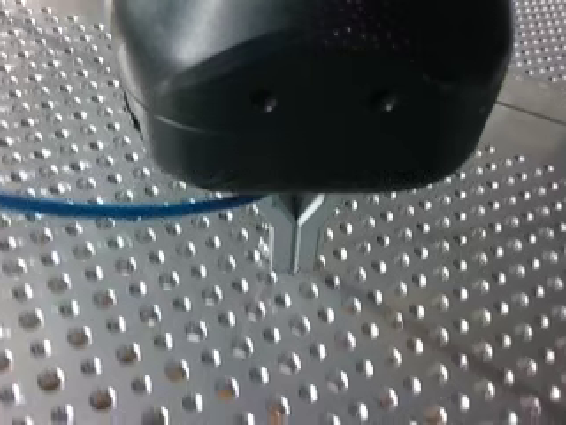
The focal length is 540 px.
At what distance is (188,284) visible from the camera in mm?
232

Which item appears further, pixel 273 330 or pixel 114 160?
pixel 114 160

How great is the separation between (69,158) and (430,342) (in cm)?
19.7

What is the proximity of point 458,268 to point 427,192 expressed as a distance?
0.178 ft

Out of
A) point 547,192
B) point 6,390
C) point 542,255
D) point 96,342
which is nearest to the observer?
point 6,390

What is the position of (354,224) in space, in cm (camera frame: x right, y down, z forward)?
(3.8, 0.6, 28.5)

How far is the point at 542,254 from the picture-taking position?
302 mm

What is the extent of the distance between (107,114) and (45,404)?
0.180 m

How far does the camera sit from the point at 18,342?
19.5cm

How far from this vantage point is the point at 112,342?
204 mm

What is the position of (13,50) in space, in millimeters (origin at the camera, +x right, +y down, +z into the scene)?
(-169, -102, 333)

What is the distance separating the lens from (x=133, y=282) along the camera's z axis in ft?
0.742

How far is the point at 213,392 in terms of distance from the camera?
0.654 feet

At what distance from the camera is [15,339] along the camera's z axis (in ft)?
0.643

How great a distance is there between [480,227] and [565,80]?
0.245m

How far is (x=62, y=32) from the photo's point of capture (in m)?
0.362

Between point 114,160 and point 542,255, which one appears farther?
point 542,255

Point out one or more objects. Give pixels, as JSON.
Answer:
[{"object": "cable", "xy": [48, 204]}]
